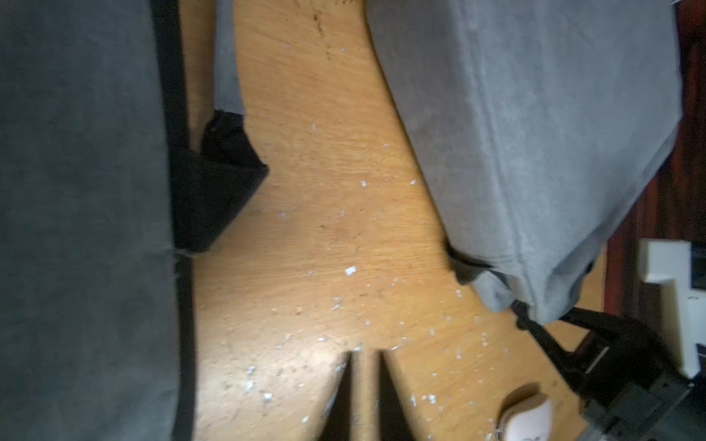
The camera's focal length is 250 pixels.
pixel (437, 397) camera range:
9.0 in
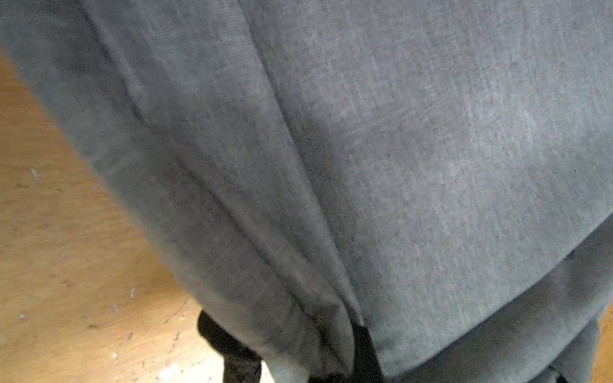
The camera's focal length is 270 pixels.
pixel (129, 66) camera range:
3.2 in
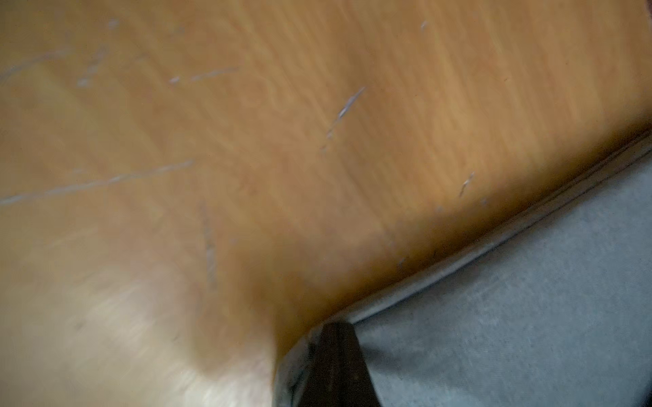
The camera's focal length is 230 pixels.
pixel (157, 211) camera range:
3.4 in
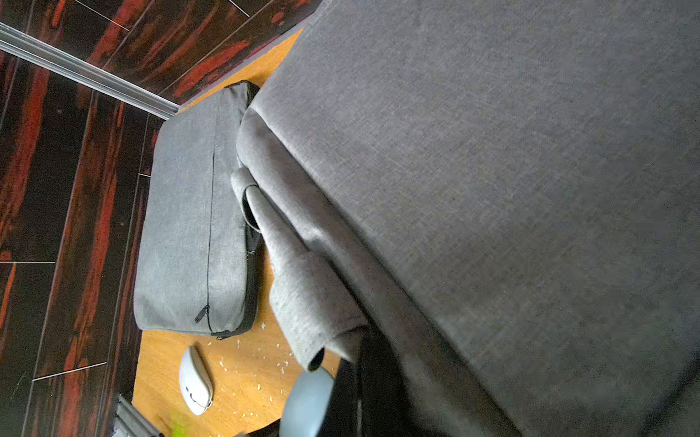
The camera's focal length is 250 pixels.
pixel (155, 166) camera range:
20.1 in
